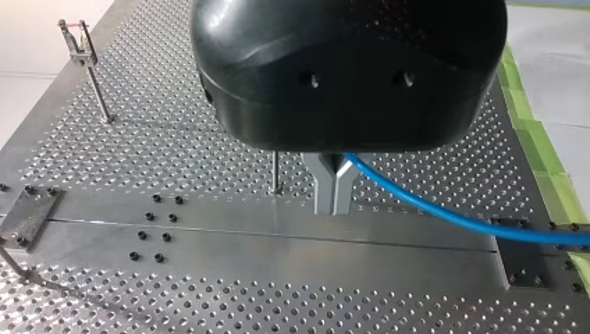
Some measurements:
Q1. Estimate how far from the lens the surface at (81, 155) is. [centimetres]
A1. ~62.7 cm

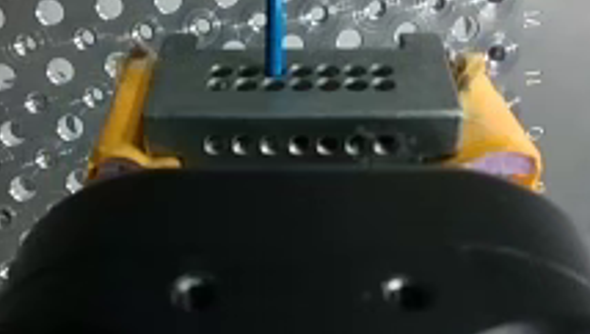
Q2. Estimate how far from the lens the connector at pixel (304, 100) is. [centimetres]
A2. ~11.5 cm

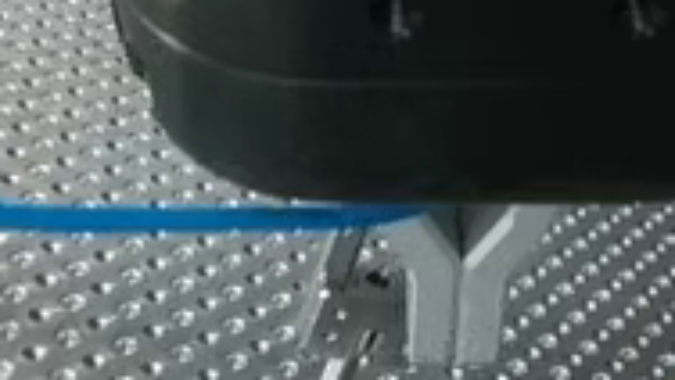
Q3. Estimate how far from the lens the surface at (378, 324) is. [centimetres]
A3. ~25.4 cm

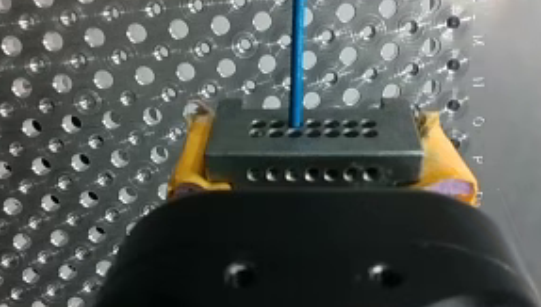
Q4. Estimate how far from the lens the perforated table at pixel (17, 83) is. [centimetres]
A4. ~28.5 cm

